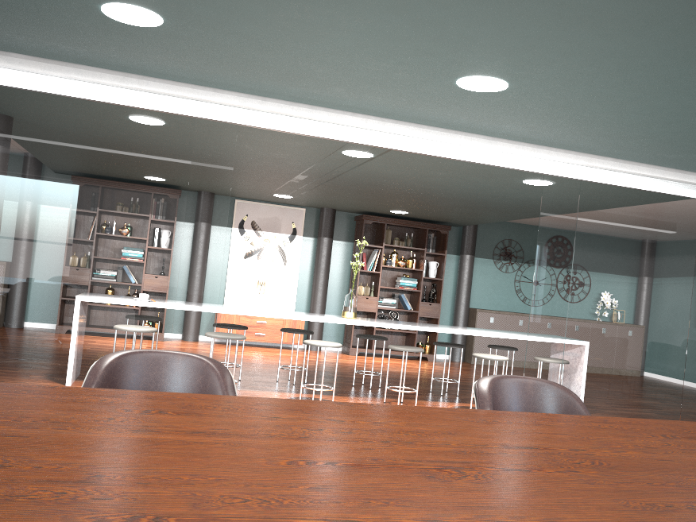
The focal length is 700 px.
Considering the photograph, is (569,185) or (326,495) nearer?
(326,495)

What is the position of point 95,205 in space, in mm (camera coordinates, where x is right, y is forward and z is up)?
(-1398, 3960, 308)

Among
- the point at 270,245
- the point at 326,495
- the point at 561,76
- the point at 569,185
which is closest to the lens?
the point at 326,495

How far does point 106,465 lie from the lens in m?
1.11

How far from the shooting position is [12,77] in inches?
151

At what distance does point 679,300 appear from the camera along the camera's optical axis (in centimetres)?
492

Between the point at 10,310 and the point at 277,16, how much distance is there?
2.24m

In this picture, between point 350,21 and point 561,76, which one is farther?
point 561,76

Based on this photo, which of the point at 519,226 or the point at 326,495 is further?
the point at 519,226

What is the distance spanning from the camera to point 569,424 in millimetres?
1904

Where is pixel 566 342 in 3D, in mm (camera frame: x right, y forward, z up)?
(1468, 4690, -551)

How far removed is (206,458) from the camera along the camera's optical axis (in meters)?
1.21

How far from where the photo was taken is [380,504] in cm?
105

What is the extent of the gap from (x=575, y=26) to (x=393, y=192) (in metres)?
5.09

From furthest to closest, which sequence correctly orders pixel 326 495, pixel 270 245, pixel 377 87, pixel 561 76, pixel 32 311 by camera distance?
pixel 270 245 → pixel 32 311 → pixel 377 87 → pixel 561 76 → pixel 326 495

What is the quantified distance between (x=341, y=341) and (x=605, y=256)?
19.6ft

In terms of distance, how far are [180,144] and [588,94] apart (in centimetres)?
223

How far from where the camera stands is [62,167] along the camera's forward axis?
12.9ft

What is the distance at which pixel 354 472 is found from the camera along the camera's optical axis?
3.98 ft

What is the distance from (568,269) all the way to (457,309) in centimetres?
591

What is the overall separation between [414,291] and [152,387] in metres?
8.10

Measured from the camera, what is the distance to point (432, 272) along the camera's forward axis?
10299 millimetres

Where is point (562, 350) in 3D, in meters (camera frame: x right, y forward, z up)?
(1.44, 4.69, -0.60)
